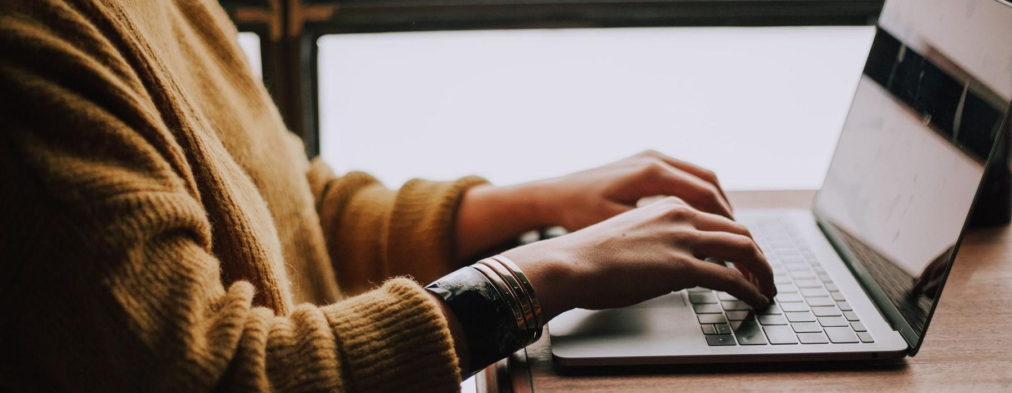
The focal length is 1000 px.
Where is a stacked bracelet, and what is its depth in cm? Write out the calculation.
Position in the image: (492, 308)
Edge pixels: (465, 268), (518, 348)
Size in the image = √((518 − 465)² + (348 − 268)²) = 96 px
Actual size ≈ 6.3 cm
Distance = focal length × actual size ÷ size in the image = 1000 × 6.3 ÷ 96 = 65.6 cm
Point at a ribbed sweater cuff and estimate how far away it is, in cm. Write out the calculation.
Position in the image: (426, 226)
Edge pixels: (409, 273), (442, 182)
Size in the image = √((442 − 409)² + (273 − 182)²) = 97 px
Actual size ≈ 8.2 cm
Distance = focal length × actual size ÷ size in the image = 1000 × 8.2 ÷ 97 = 84.5 cm
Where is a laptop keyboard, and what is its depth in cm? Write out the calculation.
Position in the image: (791, 301)
Edge pixels: (690, 301), (846, 299)
Size in the image = √((846 − 690)² + (301 − 299)²) = 156 px
Actual size ≈ 11.0 cm
Distance = focal length × actual size ÷ size in the image = 1000 × 11.0 ÷ 156 = 70.5 cm
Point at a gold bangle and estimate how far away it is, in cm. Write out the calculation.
Position in the image: (528, 290)
Edge pixels: (500, 255), (543, 327)
Size in the image = √((543 − 500)² + (327 − 255)²) = 84 px
Actual size ≈ 5.5 cm
Distance = focal length × actual size ÷ size in the image = 1000 × 5.5 ÷ 84 = 65.5 cm
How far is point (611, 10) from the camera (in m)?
1.158
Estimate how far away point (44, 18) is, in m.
0.568
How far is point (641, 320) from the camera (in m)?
0.693
